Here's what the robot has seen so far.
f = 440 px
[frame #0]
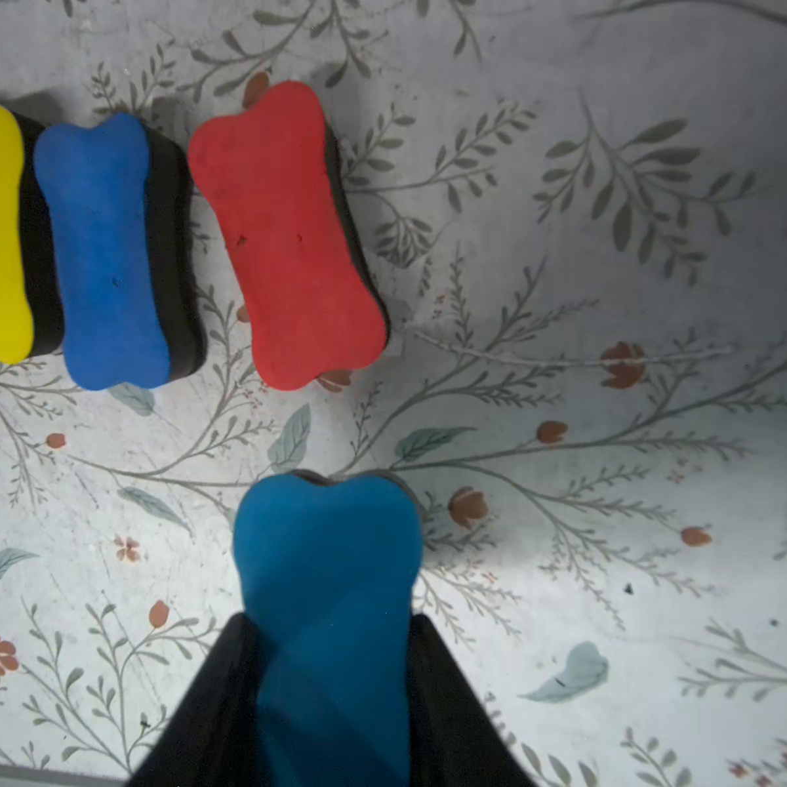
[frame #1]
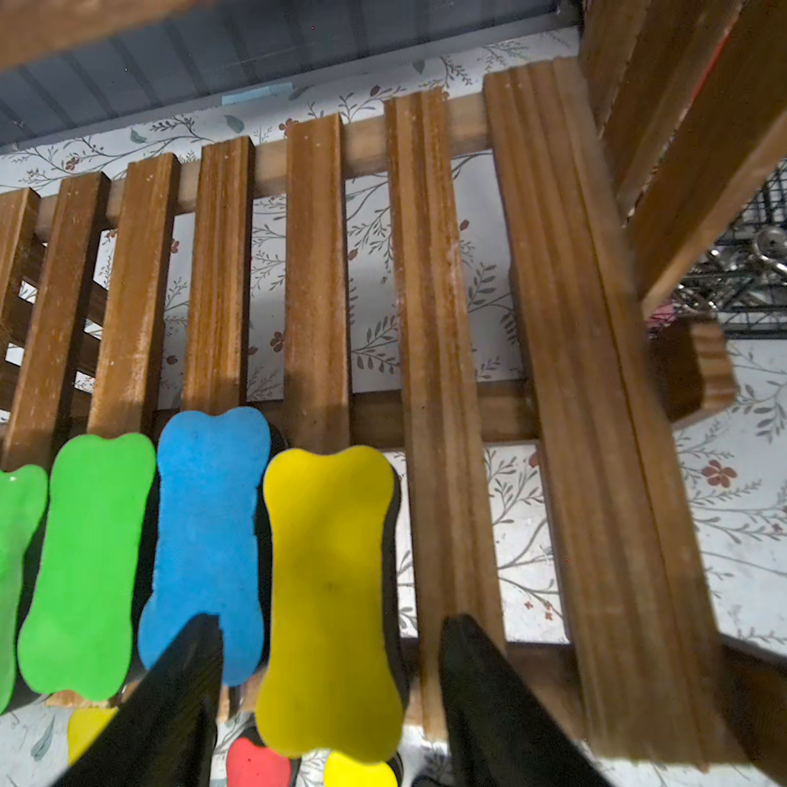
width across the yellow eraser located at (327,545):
3.3 cm
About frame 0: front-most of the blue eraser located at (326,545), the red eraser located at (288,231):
The blue eraser
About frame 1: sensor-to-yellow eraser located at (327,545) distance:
11.9 cm
